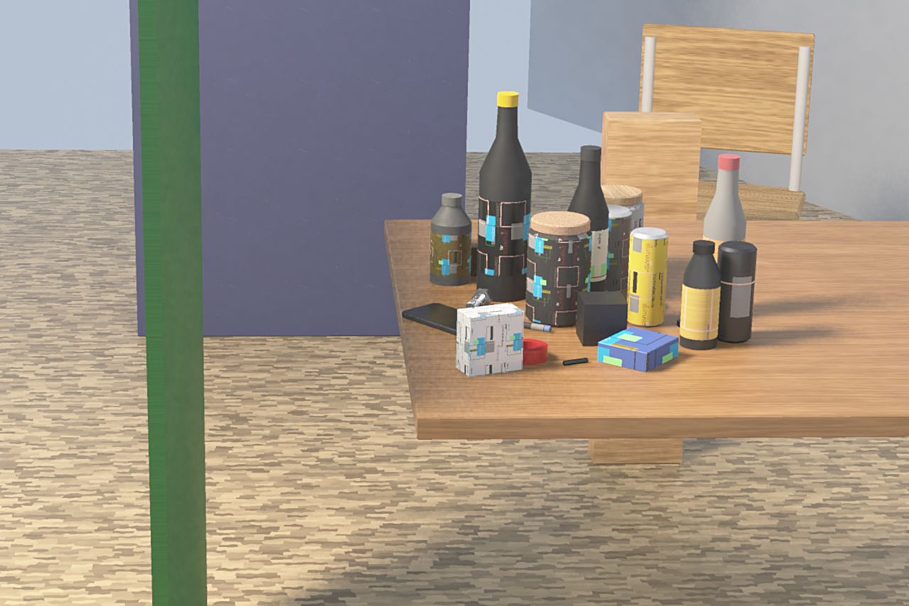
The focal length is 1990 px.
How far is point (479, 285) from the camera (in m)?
2.909
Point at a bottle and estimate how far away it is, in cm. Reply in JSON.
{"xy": [504, 209], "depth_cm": 285.2}
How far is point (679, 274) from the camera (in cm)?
305.8
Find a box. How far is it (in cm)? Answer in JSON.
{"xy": [638, 349], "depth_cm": 261.1}
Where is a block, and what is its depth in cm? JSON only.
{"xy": [600, 316], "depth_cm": 269.4}
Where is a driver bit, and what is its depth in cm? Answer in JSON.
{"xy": [575, 361], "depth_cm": 262.8}
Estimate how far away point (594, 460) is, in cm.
438.8
